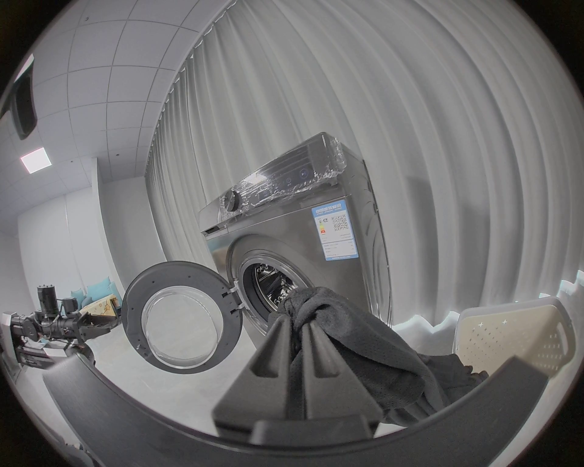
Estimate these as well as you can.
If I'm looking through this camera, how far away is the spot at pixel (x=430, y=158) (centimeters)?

42.5 cm.

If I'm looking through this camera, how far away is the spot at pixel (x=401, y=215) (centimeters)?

58.0 cm.

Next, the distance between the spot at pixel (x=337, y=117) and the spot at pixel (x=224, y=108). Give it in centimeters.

86.6 cm.

